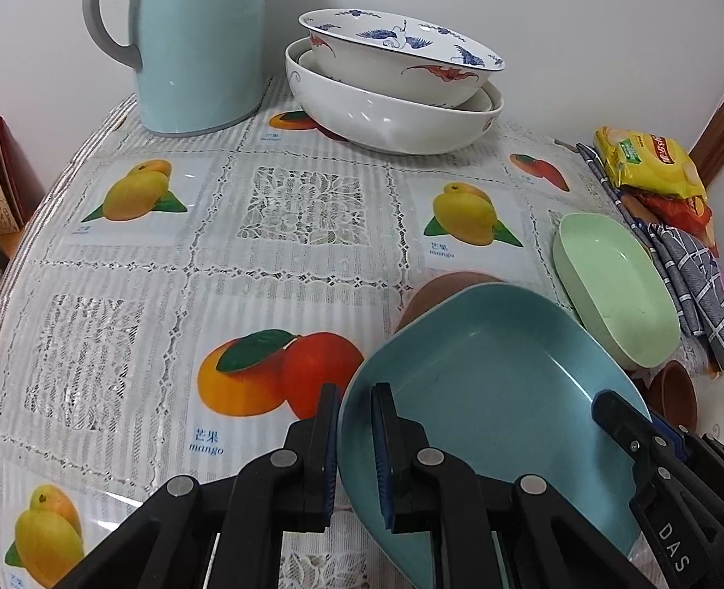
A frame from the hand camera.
[request] Is point (x=490, y=43) or is point (x=635, y=323) the farther one from the camera?
(A) point (x=635, y=323)
(B) point (x=490, y=43)
[reply] B
[request] What depth does the camera see point (x=418, y=501) at?
(A) 30 mm
(B) 14 mm
(C) 65 mm
[reply] C
[request] please estimate depth for point (x=92, y=125)
(A) 144 mm
(B) 242 mm
[reply] B
[request] Give me the depth of point (x=316, y=513).
(A) 61 mm
(B) 113 mm
[reply] A
[request] Which of point (x=128, y=475) and point (x=526, y=200) is at the greater distance from the camera?
(A) point (x=128, y=475)
(B) point (x=526, y=200)
[reply] B
